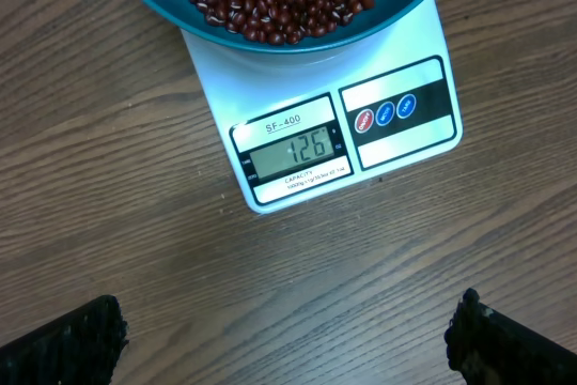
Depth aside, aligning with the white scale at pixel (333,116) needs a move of 2.6 cm to the right and 1.9 cm up.
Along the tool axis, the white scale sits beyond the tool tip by 15.1 cm.
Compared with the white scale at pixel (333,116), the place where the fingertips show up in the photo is lower.
